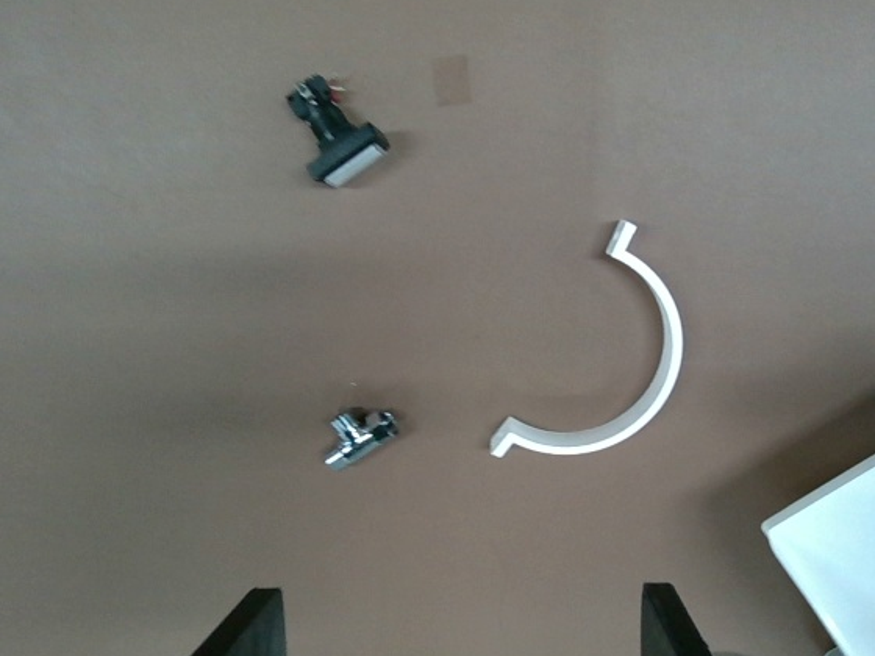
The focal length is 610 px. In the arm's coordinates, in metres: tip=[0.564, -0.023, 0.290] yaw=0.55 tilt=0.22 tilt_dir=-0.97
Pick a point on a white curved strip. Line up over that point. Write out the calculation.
White curved strip: pixel (516, 433)
Spot straight below the gripper: (485, 332)
Error right in the image ≈ 0.022 m
Error up in the image ≈ -0.072 m
Image right, in the arm's axes = (cos(yaw), sin(yaw)) = (cos(0.55), sin(0.55)) = (0.853, 0.523)
Image up, in the arm's axes = (-sin(yaw), cos(yaw)) = (-0.523, 0.853)
Move = error right * image right + error up * image up = 0.022 * (0.853, 0.523) + (-0.072) * (-0.523, 0.853) = (0.056, -0.050) m
New position = tip + move = (0.564, -0.023) + (0.056, -0.050) = (0.620, -0.073) m
Distance to move = sqrt(0.056^2 + (-0.050)^2) = 0.075 m
Lined up already (within 0.02 m)? 0.075 >= 0.02, so no
